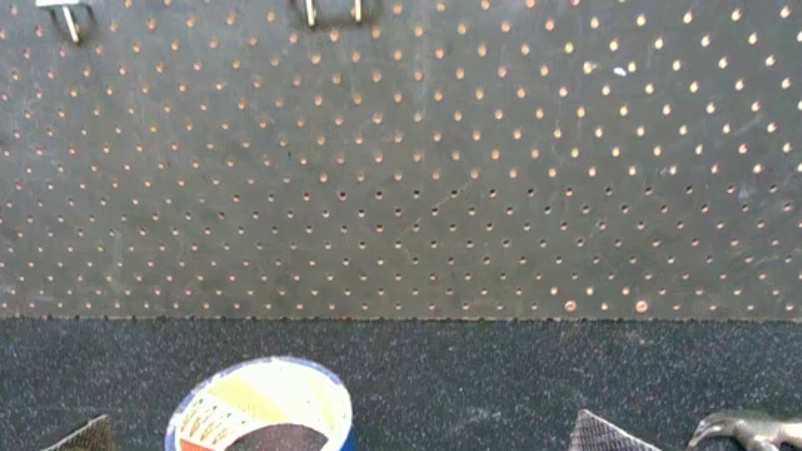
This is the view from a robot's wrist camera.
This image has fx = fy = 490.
- To keep clear of the tape roll, should the operator jog the gripper to the left or right, as seen in the camera image? Format: JSON
- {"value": "right"}
- From the wrist camera's view, which side of the tape roll faces away from the gripper: right or left? Format: JSON
- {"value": "left"}
